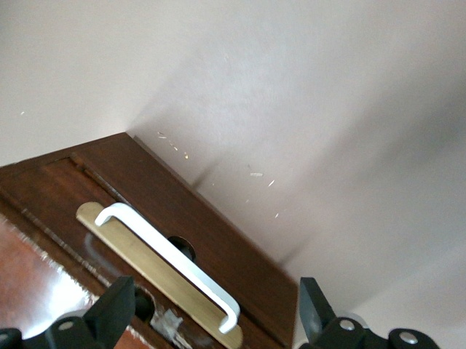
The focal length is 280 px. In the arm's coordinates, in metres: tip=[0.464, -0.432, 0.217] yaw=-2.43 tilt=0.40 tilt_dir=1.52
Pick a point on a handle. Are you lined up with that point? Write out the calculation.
Handle: at (176, 257)
Going straight down, the gripper lands at: (275, 164)
Error right in the image ≈ -0.065 m
Error up in the image ≈ -0.043 m
Image right, in the arm's axes = (cos(yaw), sin(yaw)) = (cos(-2.43), sin(-2.43)) = (-0.757, -0.653)
Image up, in the arm's axes = (-sin(yaw), cos(yaw)) = (0.653, -0.757)
Move = error right × image right + error up × image up = -0.065 × (-0.757, -0.653) + (-0.043) × (0.653, -0.757) = (0.021, 0.075) m
New position = tip + move = (0.464, -0.432) + (0.021, 0.075) = (0.485, -0.357) m
Length of the move = √(0.021² + 0.075²) = 0.078 m
Lined up (within 0.02 m)? 0.078 ≥ 0.02, so no
